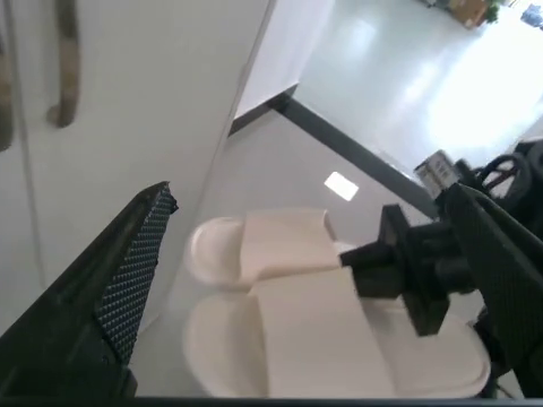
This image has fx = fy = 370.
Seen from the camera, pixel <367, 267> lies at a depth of 30cm.
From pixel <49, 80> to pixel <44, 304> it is 23cm.
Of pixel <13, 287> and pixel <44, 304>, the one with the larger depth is pixel <13, 287>.
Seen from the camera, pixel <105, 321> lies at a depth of 8cm.
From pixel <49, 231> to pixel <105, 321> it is 30cm.
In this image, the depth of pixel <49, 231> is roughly 33cm.
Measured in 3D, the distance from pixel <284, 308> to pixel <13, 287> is 24cm.
